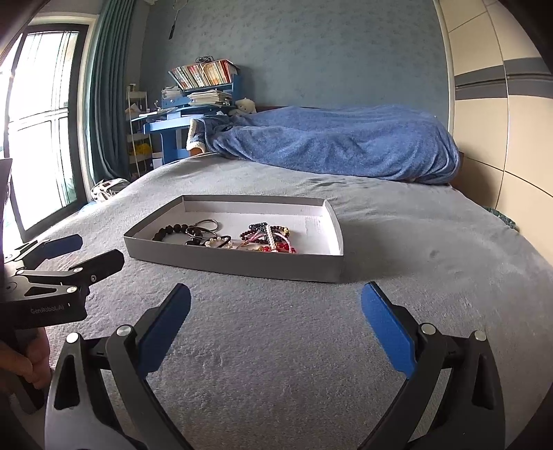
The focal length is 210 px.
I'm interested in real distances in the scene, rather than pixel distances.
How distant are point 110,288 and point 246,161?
2.921ft

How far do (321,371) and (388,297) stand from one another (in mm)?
120

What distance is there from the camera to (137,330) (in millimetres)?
64

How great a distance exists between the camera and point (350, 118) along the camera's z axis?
0.997 meters

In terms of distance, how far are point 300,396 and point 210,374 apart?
0.070m

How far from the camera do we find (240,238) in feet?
1.064

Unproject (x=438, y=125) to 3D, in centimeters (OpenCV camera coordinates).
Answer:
(81.9, -50.7, 72.8)

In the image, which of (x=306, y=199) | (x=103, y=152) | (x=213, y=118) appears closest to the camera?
(x=306, y=199)

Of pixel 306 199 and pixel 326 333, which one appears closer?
pixel 326 333

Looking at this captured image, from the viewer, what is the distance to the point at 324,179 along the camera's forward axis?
72.7 centimetres

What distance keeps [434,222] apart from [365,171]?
0.501 m

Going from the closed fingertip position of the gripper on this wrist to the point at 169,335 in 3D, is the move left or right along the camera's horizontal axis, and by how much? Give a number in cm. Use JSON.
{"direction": "left", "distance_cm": 4.8}

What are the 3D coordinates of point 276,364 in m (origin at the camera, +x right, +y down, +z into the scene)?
(0.002, 0.107, 0.142)

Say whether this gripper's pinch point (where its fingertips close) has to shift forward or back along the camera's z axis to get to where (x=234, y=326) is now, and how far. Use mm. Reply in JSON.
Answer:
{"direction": "forward", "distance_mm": 47}

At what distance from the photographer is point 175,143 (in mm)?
1833

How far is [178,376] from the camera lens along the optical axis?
0.122 metres

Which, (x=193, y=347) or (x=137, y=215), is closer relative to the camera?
(x=193, y=347)

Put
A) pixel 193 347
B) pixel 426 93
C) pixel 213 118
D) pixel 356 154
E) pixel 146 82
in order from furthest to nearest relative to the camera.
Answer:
pixel 146 82 > pixel 426 93 > pixel 213 118 > pixel 356 154 > pixel 193 347

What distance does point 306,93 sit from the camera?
1.492 metres

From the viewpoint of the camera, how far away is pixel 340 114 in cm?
104.0

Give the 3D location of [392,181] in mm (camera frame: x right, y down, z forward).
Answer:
(513, -199, 804)

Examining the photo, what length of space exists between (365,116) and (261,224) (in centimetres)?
103.1

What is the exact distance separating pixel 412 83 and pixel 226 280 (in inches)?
80.23

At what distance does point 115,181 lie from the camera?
56.16 inches

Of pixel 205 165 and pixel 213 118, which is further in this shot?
pixel 213 118

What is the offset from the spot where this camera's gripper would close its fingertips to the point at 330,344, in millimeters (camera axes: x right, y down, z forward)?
(47, 64, 29)

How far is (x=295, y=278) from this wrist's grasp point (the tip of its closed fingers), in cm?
10.9
